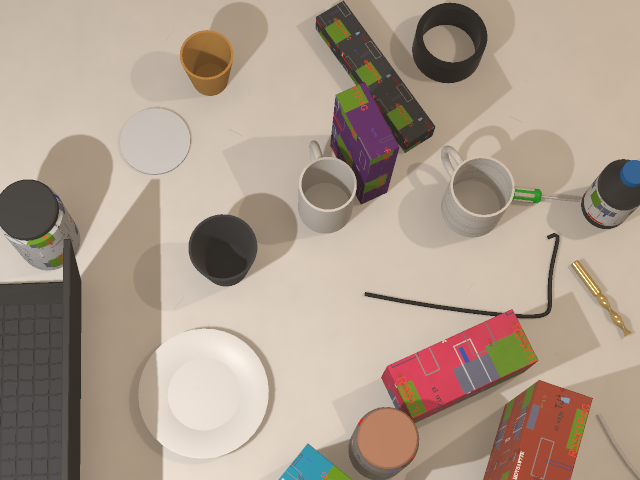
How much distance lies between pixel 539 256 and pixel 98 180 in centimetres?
57.4

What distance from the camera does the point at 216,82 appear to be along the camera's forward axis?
1498 millimetres

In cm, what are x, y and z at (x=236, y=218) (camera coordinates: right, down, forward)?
(-10.1, -2.6, 142.4)

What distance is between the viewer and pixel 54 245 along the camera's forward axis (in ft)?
4.582

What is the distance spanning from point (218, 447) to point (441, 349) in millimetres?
294

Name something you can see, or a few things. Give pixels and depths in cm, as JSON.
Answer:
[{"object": "box", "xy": [376, 75], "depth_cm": 152.8}, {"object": "mug", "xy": [475, 192], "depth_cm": 152.4}]

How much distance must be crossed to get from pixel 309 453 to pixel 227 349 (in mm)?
204

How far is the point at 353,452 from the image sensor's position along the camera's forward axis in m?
1.350

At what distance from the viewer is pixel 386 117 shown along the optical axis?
1.523m

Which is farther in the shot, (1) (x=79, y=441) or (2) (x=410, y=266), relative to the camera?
(2) (x=410, y=266)

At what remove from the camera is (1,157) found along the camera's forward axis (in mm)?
1523

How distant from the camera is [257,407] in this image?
4.706 ft

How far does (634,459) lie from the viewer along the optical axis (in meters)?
1.443

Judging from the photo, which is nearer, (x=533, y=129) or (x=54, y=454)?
(x=54, y=454)

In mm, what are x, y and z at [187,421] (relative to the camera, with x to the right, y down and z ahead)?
(-161, 221, 1436)

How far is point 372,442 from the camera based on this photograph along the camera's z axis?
1.296 metres

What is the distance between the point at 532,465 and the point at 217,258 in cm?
48.4
